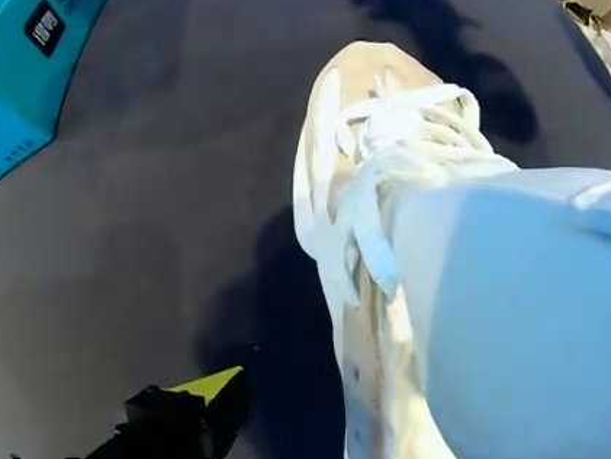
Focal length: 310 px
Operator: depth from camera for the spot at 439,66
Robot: 204 millimetres.
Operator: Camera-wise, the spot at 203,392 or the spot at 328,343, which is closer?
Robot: The spot at 203,392.
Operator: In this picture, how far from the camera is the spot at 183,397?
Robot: 72 millimetres.
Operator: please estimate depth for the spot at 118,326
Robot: 174 millimetres.
